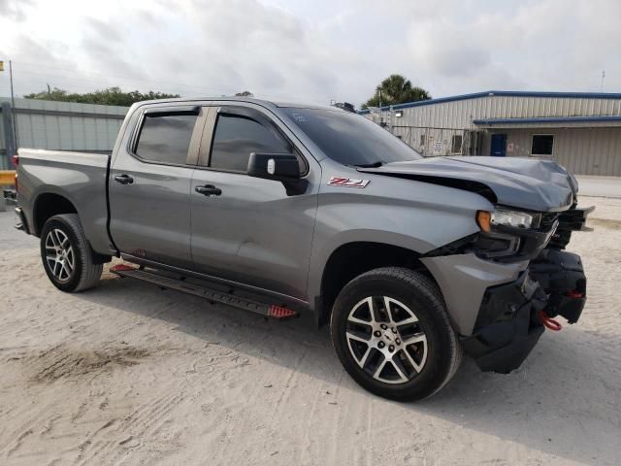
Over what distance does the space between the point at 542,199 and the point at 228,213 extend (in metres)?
2.14

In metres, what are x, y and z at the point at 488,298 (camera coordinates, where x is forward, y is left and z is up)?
(2.87, -0.99, -0.36)

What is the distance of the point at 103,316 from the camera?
4.72m

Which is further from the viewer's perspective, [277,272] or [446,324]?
[277,272]

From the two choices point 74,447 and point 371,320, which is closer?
point 74,447

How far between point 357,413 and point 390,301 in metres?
0.72

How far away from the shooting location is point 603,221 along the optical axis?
35.0ft

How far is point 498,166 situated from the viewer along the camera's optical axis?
3.53m

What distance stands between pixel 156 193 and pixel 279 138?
125cm

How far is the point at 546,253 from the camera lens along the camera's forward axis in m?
3.83

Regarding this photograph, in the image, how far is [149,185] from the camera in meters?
4.35

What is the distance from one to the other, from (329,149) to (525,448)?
2228 millimetres

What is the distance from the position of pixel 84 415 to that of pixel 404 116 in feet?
88.8

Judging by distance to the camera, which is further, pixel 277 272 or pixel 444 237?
pixel 277 272

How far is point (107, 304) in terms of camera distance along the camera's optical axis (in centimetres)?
507

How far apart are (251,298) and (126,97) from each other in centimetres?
4142

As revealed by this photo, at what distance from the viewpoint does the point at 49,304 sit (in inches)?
197

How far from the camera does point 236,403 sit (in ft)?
10.6

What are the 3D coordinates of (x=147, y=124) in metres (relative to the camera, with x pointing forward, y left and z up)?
(4.65, 1.47, 0.98)

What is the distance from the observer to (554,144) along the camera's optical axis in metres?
23.8

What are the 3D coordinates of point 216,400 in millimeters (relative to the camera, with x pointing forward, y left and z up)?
(3266, 594, -1062)

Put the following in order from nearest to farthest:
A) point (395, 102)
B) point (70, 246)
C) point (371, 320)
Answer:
point (371, 320) → point (70, 246) → point (395, 102)

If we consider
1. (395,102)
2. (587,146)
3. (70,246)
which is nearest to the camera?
(70,246)
